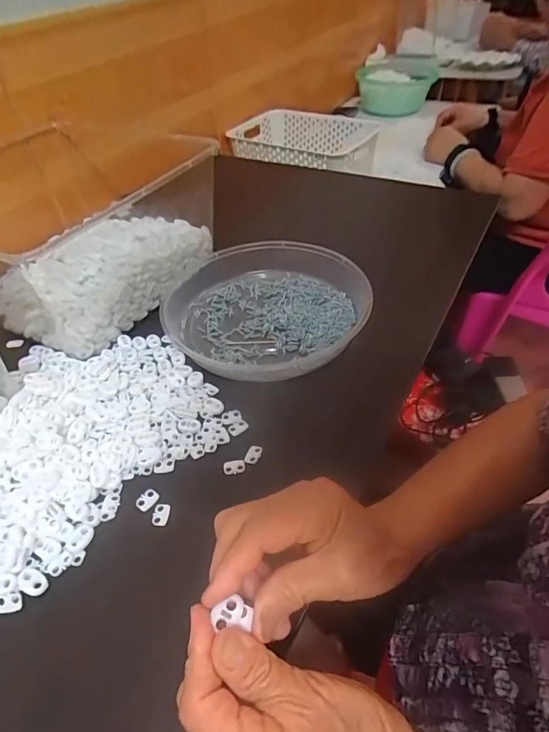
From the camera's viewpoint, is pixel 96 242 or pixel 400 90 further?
pixel 400 90

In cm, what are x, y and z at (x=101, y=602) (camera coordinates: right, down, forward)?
(-12.6, 17.3, 28.2)

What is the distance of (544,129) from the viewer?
2.799 feet

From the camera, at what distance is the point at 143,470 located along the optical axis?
0.357 m

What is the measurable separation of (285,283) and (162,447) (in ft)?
0.925

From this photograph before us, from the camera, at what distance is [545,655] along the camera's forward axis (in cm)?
22.0

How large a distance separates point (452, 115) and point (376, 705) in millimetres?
1357

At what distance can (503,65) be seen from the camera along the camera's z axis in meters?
1.494

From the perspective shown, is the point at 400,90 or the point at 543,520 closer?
the point at 543,520

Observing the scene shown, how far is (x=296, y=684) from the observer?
0.180 meters

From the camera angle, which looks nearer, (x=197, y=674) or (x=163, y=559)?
(x=197, y=674)

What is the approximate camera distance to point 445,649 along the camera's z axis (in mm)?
304

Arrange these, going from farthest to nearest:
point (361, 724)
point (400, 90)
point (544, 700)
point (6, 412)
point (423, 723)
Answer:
point (400, 90) → point (6, 412) → point (423, 723) → point (544, 700) → point (361, 724)

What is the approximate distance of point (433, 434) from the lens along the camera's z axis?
0.749 meters

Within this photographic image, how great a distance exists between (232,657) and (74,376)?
33.6 centimetres

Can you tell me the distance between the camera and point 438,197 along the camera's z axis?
77.7cm

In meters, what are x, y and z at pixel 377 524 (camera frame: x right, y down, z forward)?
(0.059, 0.092, 0.231)

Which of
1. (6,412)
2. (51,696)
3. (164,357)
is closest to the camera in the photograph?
(51,696)

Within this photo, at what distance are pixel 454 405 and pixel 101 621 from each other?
0.700m

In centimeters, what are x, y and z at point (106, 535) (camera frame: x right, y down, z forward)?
(-13.4, 13.6, 31.4)

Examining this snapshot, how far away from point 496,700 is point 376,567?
5.41 inches

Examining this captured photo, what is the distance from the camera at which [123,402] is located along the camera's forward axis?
0.406 meters

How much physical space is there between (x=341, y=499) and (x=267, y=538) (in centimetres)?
4.6
